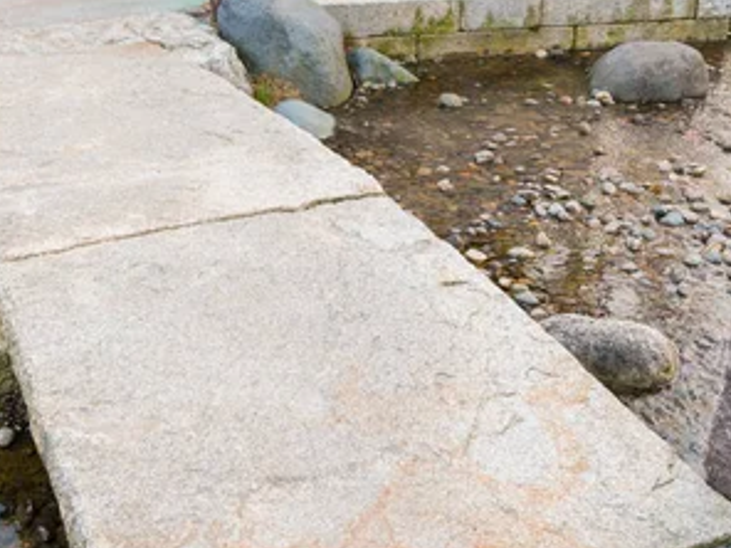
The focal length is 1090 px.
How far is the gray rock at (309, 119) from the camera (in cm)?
584.4
